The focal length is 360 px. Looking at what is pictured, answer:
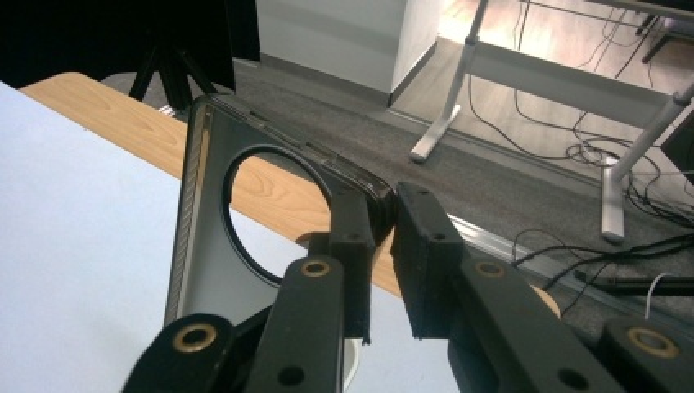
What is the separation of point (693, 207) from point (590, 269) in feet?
2.141

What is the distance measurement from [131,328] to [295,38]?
1.707 m

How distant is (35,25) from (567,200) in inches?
75.92

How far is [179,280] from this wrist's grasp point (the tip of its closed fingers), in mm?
92

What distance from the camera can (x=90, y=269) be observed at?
12.84 inches

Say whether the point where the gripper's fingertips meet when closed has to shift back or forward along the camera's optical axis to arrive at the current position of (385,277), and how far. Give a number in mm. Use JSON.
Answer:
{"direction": "forward", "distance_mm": 248}

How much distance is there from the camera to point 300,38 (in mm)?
1739

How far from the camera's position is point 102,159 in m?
0.427

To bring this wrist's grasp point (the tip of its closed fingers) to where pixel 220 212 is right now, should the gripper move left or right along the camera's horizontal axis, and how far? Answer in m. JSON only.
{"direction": "left", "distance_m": 0.053}

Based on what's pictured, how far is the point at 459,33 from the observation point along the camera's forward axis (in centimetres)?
250.1

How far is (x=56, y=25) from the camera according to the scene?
1127 mm

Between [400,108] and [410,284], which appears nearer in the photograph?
[410,284]

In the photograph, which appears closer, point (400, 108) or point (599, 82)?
point (599, 82)

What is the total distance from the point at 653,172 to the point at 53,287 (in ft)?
6.706

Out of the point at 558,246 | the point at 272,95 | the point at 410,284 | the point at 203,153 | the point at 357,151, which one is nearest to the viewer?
the point at 410,284

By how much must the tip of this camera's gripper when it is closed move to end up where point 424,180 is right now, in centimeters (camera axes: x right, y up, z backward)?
(30.1, 6.6, -129.7)

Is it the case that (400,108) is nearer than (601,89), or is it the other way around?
(601,89)

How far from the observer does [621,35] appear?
2550 mm

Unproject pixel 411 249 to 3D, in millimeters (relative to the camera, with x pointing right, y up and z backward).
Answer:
(15, -13, -84)

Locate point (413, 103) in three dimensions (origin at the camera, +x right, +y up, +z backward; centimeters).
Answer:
(33.5, 46.1, -178.3)

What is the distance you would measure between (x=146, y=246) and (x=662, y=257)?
158.7cm

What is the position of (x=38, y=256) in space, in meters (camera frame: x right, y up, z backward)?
(-0.289, -0.057, -0.332)

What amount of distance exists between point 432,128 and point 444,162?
7.31 inches

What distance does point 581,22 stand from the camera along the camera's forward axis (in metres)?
2.697

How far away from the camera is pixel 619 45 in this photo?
7.999ft

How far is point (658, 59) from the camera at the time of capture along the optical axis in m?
2.249

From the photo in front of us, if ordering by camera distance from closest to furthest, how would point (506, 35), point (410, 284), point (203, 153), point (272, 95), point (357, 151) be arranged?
point (410, 284)
point (203, 153)
point (357, 151)
point (272, 95)
point (506, 35)
